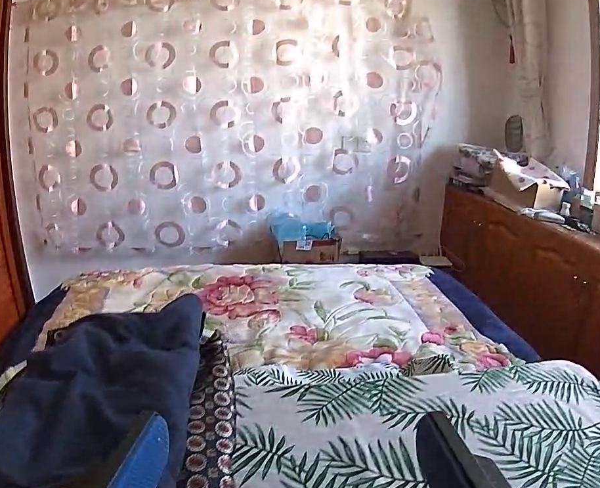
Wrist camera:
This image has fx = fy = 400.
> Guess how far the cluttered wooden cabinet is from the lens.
55.2 inches
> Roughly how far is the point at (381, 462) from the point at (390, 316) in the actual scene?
35.0 inches
